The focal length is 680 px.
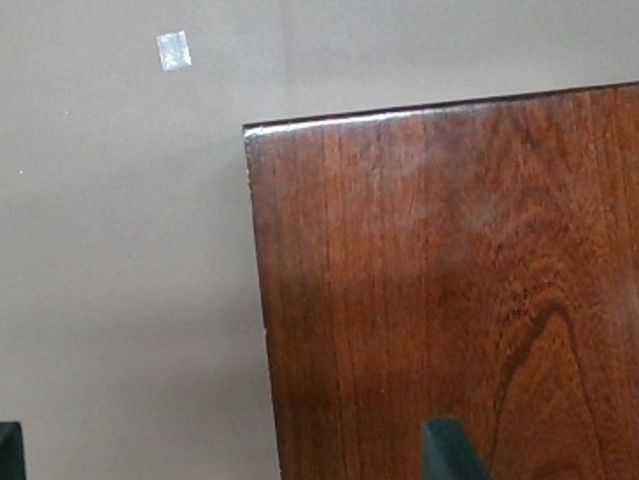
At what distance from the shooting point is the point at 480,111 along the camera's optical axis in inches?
14.51

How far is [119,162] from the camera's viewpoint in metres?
0.563

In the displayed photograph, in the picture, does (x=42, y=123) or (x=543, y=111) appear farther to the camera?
(x=42, y=123)

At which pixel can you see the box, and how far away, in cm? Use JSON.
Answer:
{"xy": [484, 331], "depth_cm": 38.4}

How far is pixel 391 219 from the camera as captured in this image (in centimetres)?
37.2

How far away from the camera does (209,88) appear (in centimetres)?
56.0

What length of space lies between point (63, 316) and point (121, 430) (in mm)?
113

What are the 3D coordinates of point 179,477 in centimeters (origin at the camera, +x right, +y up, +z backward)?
(-12.5, -21.0, -60.3)

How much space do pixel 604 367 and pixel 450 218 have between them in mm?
118

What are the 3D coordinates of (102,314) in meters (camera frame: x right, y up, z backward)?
(-0.189, -0.065, -0.579)

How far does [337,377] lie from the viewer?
38.1 centimetres

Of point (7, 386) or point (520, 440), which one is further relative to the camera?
point (7, 386)

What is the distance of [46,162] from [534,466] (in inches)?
17.00

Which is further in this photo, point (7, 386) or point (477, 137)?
point (7, 386)

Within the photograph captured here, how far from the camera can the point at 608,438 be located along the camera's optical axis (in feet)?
1.306

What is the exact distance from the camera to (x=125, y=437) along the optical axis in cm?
59.4

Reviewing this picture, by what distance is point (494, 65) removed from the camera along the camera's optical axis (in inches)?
22.63

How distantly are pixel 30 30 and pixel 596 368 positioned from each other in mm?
489
